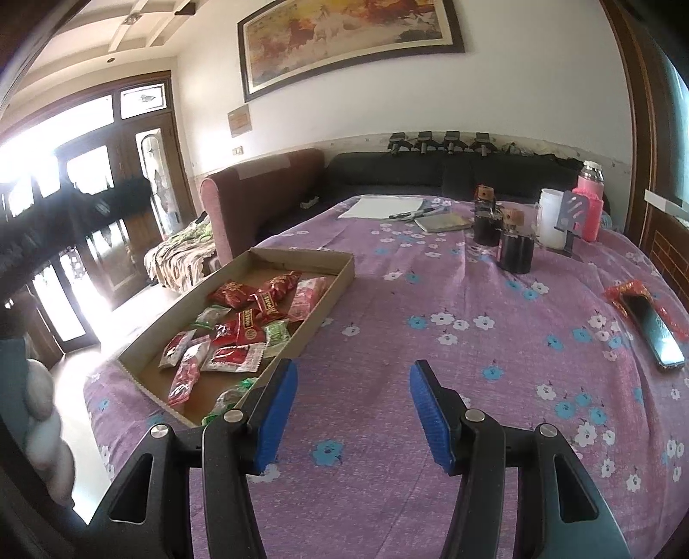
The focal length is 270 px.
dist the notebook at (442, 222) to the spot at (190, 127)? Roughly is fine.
3.3 m
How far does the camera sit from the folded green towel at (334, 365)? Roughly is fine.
not in view
